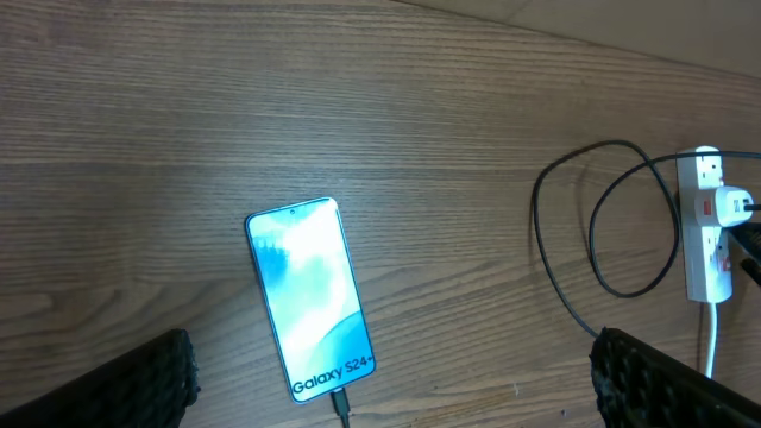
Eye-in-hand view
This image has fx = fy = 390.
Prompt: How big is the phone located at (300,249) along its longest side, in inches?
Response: 6.2 inches

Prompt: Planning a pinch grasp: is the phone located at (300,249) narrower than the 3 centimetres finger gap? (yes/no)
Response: No

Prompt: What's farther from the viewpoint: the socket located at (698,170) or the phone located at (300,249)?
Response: The socket

